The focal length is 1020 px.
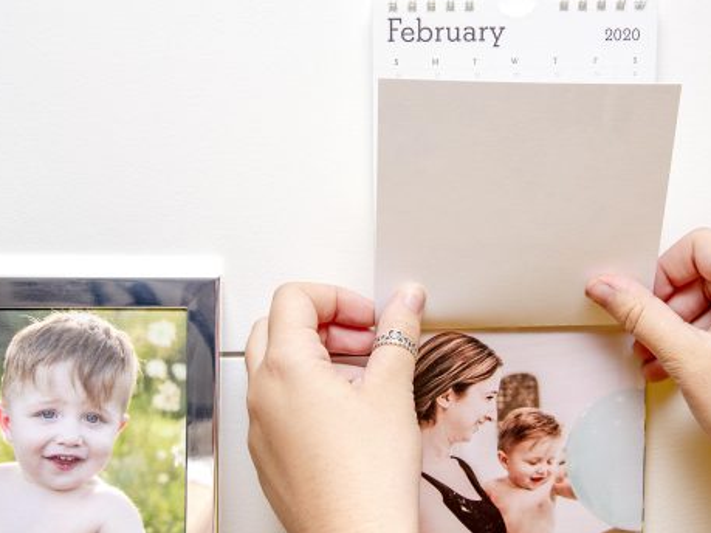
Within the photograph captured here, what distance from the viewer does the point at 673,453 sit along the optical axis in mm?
576

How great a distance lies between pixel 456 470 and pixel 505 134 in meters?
0.19

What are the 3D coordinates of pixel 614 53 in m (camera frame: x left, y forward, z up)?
(-0.14, 0.54, 0.12)

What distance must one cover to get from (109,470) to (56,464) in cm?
3

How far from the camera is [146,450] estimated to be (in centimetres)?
55

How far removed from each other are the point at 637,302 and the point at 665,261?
0.14 feet

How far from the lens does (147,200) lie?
1.86ft

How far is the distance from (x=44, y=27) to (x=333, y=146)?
0.55 feet

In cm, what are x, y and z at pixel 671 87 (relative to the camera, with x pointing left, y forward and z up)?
(-15, 49, 9)

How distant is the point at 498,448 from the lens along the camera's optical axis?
0.57 m

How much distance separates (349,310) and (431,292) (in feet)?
0.15

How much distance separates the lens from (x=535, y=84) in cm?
49

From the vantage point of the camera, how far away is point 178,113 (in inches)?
22.1

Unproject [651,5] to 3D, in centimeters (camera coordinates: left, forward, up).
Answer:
(-16, 54, 14)

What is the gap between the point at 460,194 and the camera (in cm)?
52

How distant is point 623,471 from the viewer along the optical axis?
0.57 meters

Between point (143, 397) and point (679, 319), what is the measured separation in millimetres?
288

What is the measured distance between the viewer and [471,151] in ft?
1.66
